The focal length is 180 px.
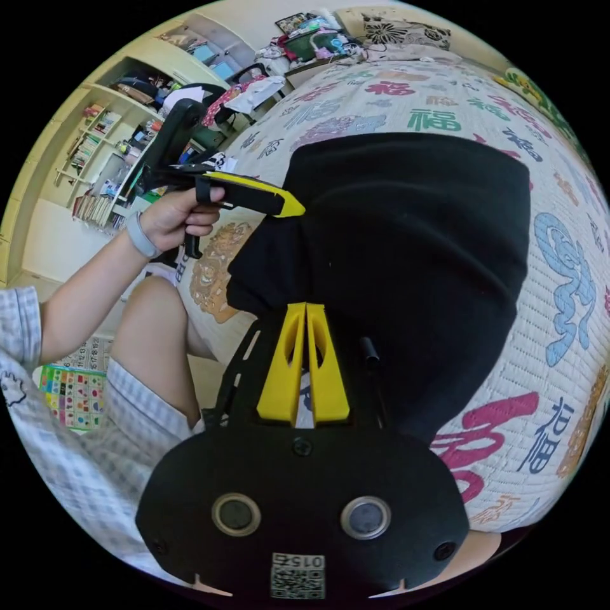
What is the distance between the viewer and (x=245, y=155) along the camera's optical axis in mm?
327

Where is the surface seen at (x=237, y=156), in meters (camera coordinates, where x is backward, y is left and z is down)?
(-0.351, 0.184, -0.410)

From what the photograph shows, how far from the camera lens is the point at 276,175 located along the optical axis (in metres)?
0.243

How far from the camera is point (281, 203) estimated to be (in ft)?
0.547

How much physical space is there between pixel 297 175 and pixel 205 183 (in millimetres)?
111

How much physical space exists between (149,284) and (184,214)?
0.244m

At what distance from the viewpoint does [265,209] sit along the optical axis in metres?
0.170

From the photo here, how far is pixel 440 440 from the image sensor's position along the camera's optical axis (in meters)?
0.095

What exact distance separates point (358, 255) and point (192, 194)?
18.0 cm

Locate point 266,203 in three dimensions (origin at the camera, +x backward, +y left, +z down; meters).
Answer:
(-0.166, 0.042, -0.112)

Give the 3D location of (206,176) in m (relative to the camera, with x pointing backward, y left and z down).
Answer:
(-0.132, 0.100, -0.134)

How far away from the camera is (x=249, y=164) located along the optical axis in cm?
30.0

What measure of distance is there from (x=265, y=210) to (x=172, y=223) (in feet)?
0.367

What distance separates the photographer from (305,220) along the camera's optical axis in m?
0.170

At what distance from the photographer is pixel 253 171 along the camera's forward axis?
0.282 metres

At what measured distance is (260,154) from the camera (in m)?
0.291

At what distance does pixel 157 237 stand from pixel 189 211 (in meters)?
0.057
